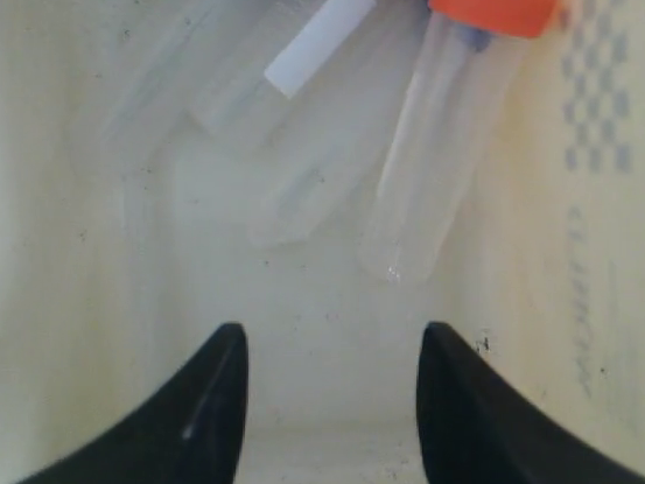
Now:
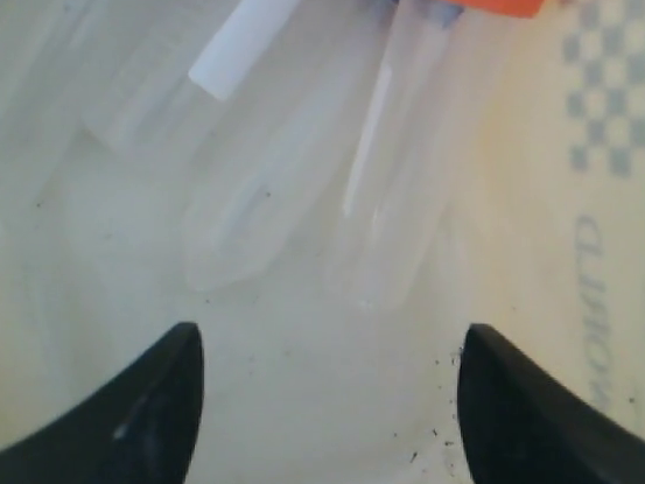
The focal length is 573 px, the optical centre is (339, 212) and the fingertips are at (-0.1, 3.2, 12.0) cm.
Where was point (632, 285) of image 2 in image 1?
[603, 264]
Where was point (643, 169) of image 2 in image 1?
[608, 162]
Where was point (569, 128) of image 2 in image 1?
[565, 132]
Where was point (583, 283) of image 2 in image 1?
[573, 267]
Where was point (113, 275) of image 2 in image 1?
[197, 233]
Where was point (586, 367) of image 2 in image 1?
[573, 345]
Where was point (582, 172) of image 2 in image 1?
[573, 169]
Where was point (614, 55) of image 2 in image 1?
[591, 69]
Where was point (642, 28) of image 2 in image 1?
[607, 47]
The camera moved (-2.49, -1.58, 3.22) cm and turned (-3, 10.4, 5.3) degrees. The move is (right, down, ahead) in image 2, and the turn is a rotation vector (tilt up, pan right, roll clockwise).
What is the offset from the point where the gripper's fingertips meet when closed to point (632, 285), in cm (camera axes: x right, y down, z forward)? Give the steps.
Same point in image 1: (603, 264)
Lens distortion: small
Corrected for the turn = (603, 264) rotated by (3, -10.4, -5.3) degrees = (487, 213)
Parallax in x = 487 − 632 = -145 px
Pixels from centre = 487 − 339 = 148 px
Depth = (focal length × move right − pixels from centre × move ahead) ÷ parallax = (573 × (-2.49) − 148 × 3.22) ÷ (-145) = (-1426.77 − 476.56) ÷ (-145) = -1903.33 ÷ (-145) = 13.1 cm
Right of the camera = (x − centre x) × depth ÷ focal length = (632 − 339) × 13.1 ÷ 573 = 6.7 cm
Down from the camera = (y − centre y) × depth ÷ focal length = (285 − 212) × 13.1 ÷ 573 = 1.7 cm
Offset = (right, down, depth) − fingertips = (6.7, 1.7, 13.1) − (-0.1, 3.2, 12.0) = (6.8, -1.5, 1.1) cm
Between the fingers? no
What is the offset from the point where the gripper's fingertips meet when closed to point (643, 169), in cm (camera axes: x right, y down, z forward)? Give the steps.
Same point in image 1: (608, 162)
Lens distortion: small
Corrected for the turn = (608, 162) rotated by (3, -10.4, -5.3) degrees = (485, 117)
Parallax in x = 485 − 643 = -158 px
Pixels from centre = 485 − 339 = 146 px
Depth = (focal length × move right − pixels from centre × move ahead) ÷ parallax = (573 × (-2.49) − 146 × 3.22) ÷ (-158) = (-1426.77 − 470.12) ÷ (-158) = -1896.89 ÷ (-158) = 12.0 cm
Right of the camera = (x − centre x) × depth ÷ focal length = (643 − 339) × 12.0 ÷ 573 = 6.4 cm
Down from the camera = (y − centre y) × depth ÷ focal length = (169 − 212) × 12.0 ÷ 573 = -0.9 cm
Offset = (right, down, depth) − fingertips = (6.4, -0.9, 12.0) − (-0.1, 3.2, 12.0) = (6.5, -4.1, 0.0) cm
Between the fingers? no
